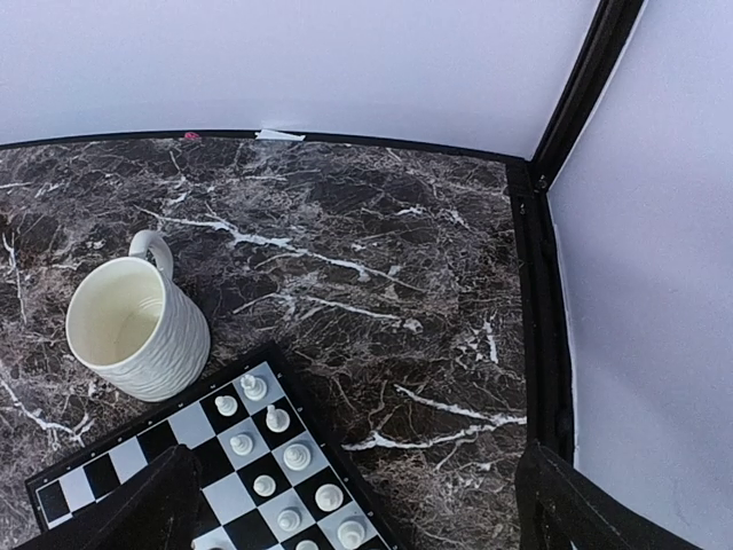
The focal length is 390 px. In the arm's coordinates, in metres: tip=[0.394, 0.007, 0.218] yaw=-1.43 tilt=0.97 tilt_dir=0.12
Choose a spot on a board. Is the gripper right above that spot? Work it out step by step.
Board: at (237, 520)
Where the gripper would land: (350, 478)
Offset right in the picture ≈ -0.082 m
Offset up in the picture ≈ -0.037 m
Picture right, in the arm's axes = (cos(yaw), sin(yaw)) = (cos(-1.43), sin(-1.43)) = (0.140, -0.990)
Picture up, in the arm's axes = (-sin(yaw), cos(yaw)) = (0.990, 0.140)
Move = offset right * picture right + offset up * picture up = -0.082 * (0.140, -0.990) + (-0.037) * (0.990, 0.140) = (-0.048, 0.076) m
Target = tip + move = (0.394, 0.007) + (-0.048, 0.076) = (0.346, 0.083) m
Distance to move = sqrt((-0.048)^2 + 0.076^2) = 0.090 m
Lined up (within 0.02 m)? 0.090 >= 0.02, so no
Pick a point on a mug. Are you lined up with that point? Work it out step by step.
Mug: at (135, 329)
Where the gripper would land: (350, 478)
Offset right in the picture ≈ -0.190 m
Offset up in the picture ≈ 0.111 m
Picture right, in the arm's axes = (cos(yaw), sin(yaw)) = (cos(-1.43), sin(-1.43)) = (0.140, -0.990)
Picture up, in the arm's axes = (-sin(yaw), cos(yaw)) = (0.990, 0.140)
Move = offset right * picture right + offset up * picture up = -0.190 * (0.140, -0.990) + 0.111 * (0.990, 0.140) = (0.083, 0.204) m
Target = tip + move = (0.394, 0.007) + (0.083, 0.204) = (0.477, 0.211) m
Distance to move = sqrt(0.083^2 + 0.204^2) = 0.220 m
Lined up (within 0.02 m)? 0.220 >= 0.02, so no
